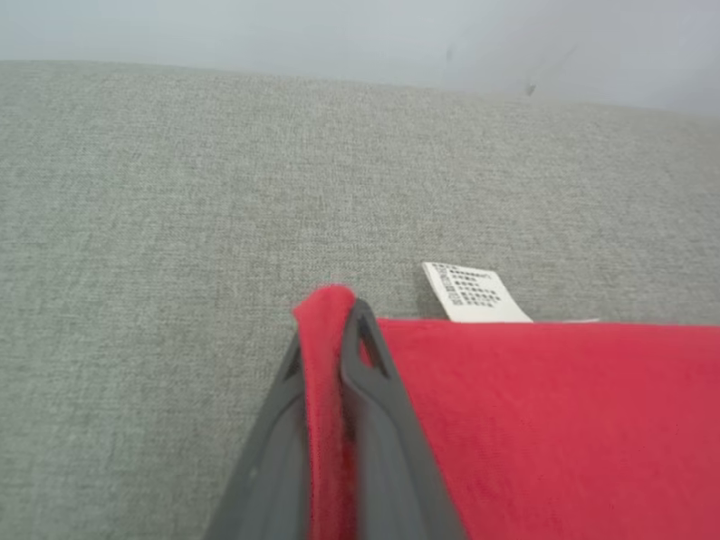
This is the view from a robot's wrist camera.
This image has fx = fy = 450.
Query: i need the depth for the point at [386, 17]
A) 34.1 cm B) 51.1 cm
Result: A) 34.1 cm
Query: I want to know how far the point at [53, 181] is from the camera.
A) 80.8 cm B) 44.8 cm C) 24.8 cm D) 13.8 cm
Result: D) 13.8 cm
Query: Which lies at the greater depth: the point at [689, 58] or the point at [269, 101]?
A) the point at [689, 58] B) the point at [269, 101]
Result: A) the point at [689, 58]
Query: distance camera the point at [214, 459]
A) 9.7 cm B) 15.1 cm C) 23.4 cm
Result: A) 9.7 cm
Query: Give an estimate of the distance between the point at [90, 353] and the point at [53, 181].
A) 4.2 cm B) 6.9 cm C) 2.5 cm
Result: B) 6.9 cm
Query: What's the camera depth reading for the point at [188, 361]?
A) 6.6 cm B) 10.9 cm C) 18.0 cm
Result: B) 10.9 cm
